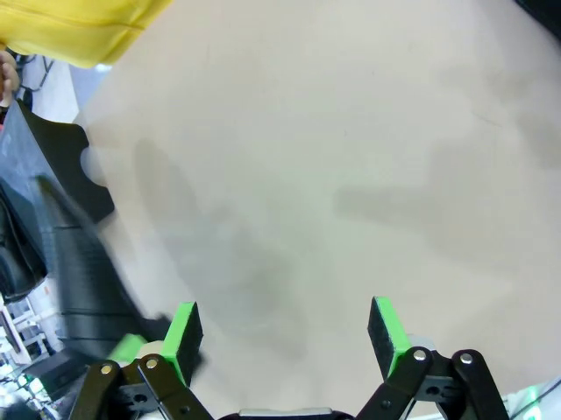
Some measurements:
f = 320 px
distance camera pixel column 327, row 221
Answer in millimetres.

I'd say 306 millimetres.

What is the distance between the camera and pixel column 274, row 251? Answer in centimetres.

Estimated at 33.9 centimetres.

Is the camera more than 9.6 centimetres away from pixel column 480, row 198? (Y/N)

Y

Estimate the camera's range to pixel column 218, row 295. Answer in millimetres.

The depth is 390 millimetres.

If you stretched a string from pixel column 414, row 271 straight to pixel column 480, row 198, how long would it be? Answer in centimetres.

Looks like 9.3 centimetres.

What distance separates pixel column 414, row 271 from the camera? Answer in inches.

That's 11.0 inches.

